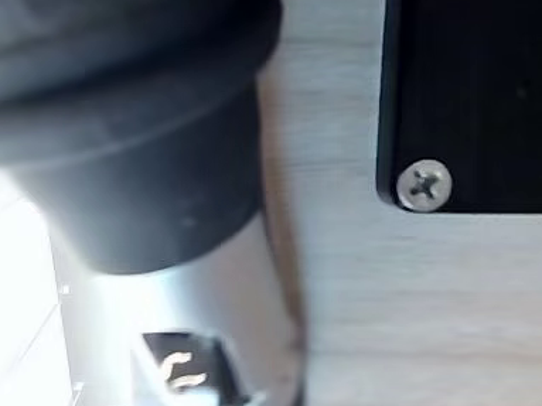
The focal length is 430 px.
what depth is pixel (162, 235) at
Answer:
7.0 centimetres.
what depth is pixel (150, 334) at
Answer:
7.3 centimetres.
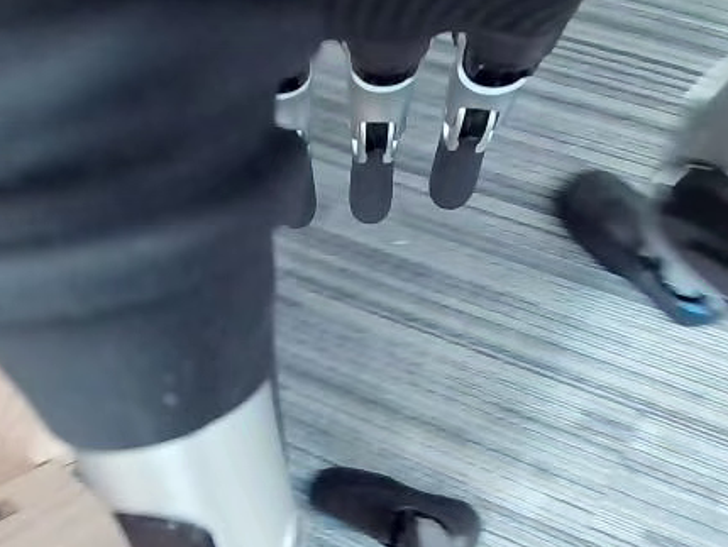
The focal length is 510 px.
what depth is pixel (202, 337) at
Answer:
7.8 centimetres.
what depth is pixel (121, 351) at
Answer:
7.3 centimetres.
